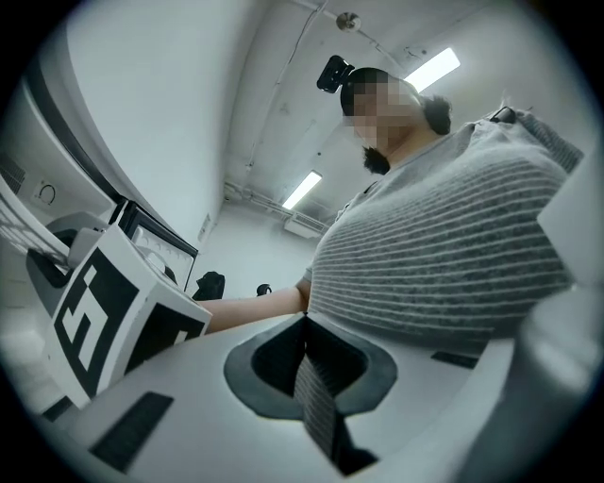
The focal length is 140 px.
is the spot at pixel 184,137 further away than 5.5 feet from cam
Answer in JSON.
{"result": false}
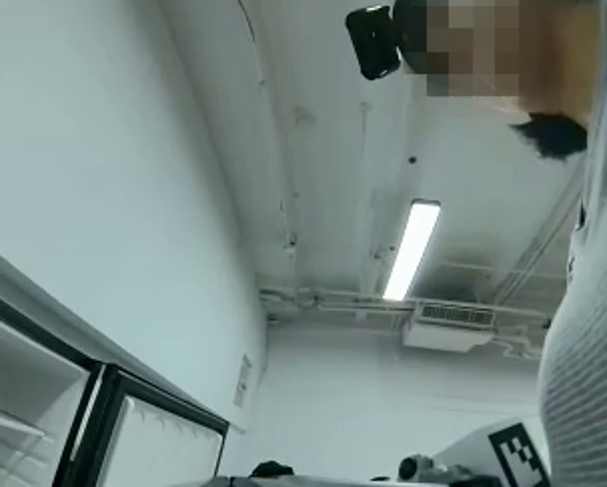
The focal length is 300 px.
is the spot at pixel 161,229 further away than 6.5 feet from cam
Answer in JSON.
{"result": false}
